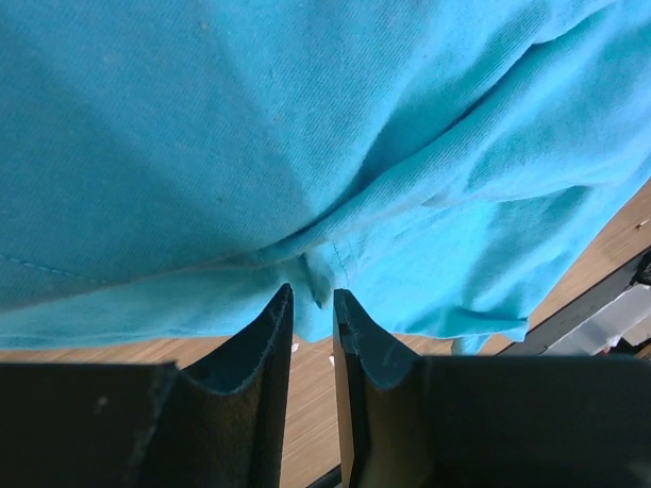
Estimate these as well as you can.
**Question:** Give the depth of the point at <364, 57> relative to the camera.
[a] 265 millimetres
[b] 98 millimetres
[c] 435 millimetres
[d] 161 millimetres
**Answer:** b

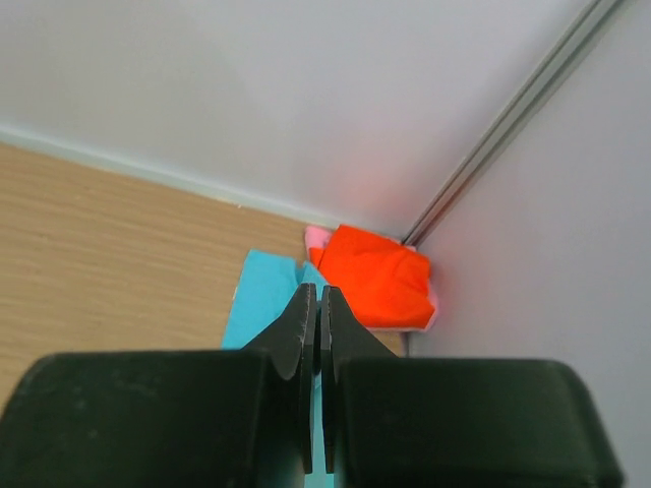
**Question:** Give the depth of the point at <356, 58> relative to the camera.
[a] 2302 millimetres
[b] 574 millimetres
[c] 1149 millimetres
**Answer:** b

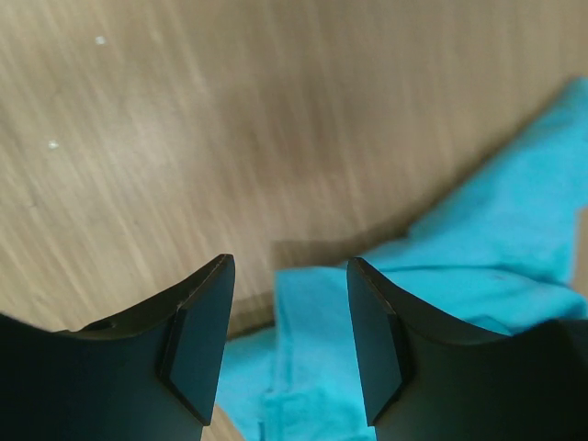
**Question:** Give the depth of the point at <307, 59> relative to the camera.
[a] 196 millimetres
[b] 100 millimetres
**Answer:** a

